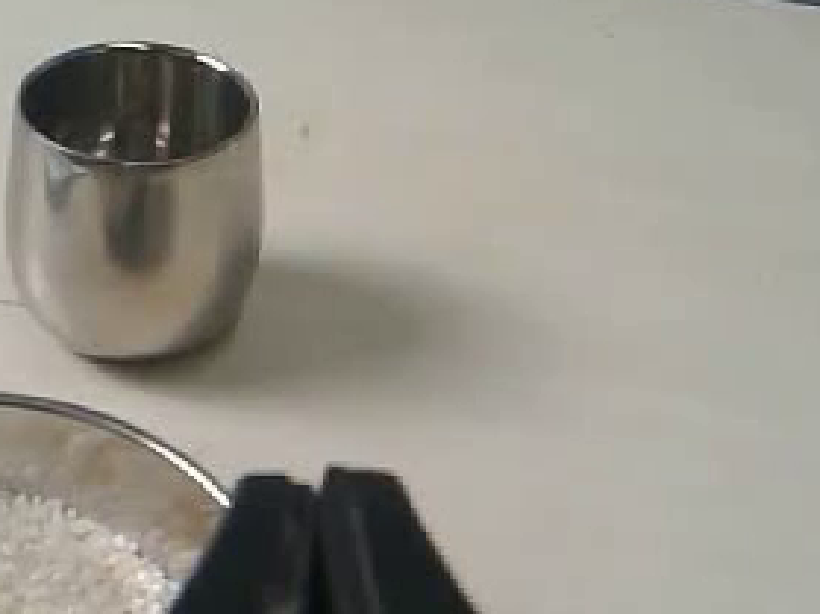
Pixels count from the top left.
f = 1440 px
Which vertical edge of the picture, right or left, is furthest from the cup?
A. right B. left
A
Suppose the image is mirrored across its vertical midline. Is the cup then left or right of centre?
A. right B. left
A
